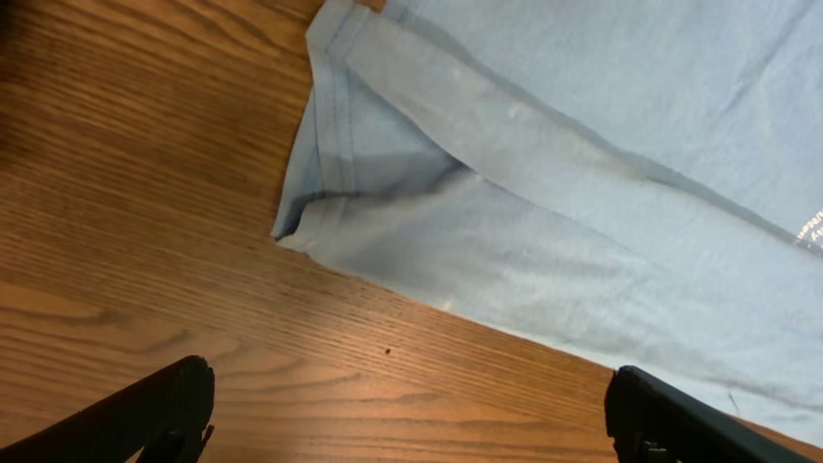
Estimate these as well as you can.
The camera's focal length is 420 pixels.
From the tips of the fingers, how far is it to the cloth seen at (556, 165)? (Unit: millimeters)
Answer: 135
